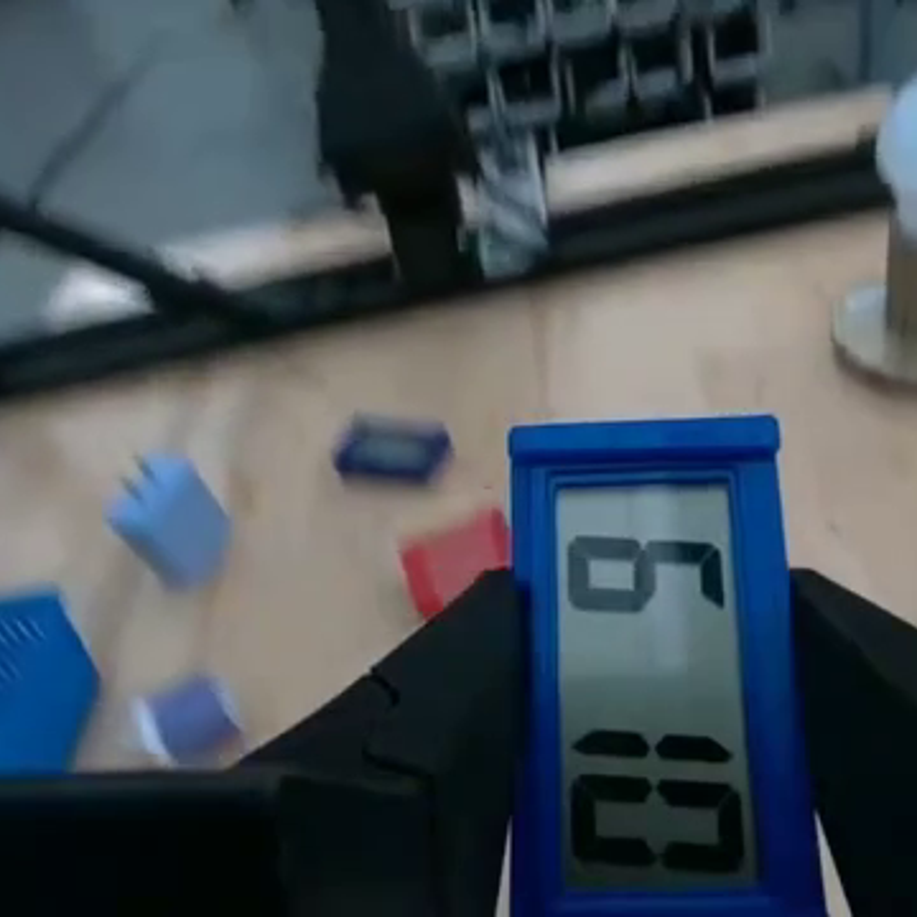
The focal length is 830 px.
Q: Which direction would be a mistaken instruction for sliding from the grey digit display @ <653, 722> over to the red block @ <454, 551> in this image, left or right?
A: right
Q: To push the grey digit display @ <653, 722> closer to the small blue block @ <166, 518>, which way in the camera image should the gripper shove it, right or left?
A: left
Q: If a tape measure were stretched from the red block @ <454, 551> to the small blue block @ <166, 518>, which way would it unroll in the image, right or left?
A: left
